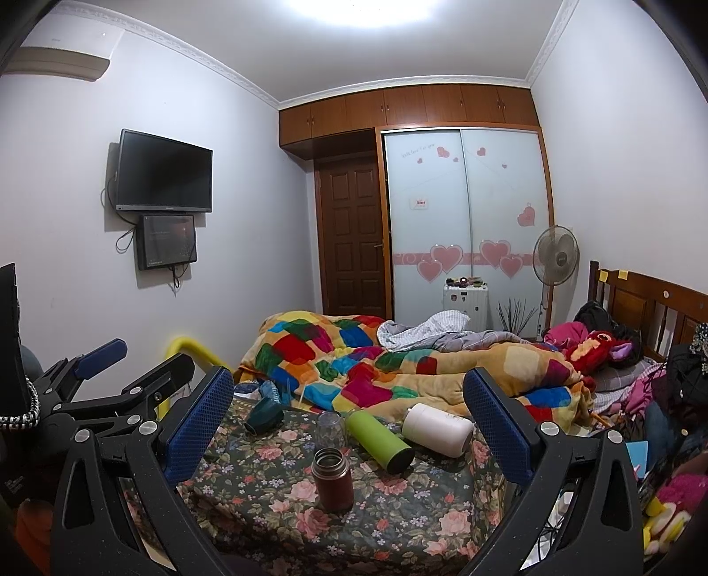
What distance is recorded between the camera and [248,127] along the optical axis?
199.6 centimetres

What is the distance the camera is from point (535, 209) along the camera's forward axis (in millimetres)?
1889

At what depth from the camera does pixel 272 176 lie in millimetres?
2434

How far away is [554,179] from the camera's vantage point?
5.528 feet

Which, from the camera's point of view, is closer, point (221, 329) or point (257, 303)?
point (221, 329)

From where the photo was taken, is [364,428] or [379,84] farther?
[379,84]

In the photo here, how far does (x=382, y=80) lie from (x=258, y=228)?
1.85 meters

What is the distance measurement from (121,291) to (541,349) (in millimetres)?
1873

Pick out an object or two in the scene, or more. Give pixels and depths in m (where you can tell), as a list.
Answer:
- green tumbler (379, 440): 0.473 m
- dark teal cup (264, 414): 0.584 m
- clear glass (330, 429)
- dark red flask (333, 480): 0.336 m
- white tumbler (438, 429): 0.458 m

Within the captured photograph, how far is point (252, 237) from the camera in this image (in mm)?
2181

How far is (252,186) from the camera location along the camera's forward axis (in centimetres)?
213.6

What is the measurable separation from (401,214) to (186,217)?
5.683 ft

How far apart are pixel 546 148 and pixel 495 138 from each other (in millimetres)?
506

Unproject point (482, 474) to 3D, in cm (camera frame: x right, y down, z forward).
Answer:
(25.8, 34.1, 38.5)

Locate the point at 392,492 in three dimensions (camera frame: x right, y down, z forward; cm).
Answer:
(8.5, 35.8, 39.1)

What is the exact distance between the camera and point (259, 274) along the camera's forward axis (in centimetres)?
228.6

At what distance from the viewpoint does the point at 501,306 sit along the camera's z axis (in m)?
2.12

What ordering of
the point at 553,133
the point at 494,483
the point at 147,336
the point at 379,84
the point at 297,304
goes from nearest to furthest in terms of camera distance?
the point at 494,483, the point at 147,336, the point at 553,133, the point at 379,84, the point at 297,304
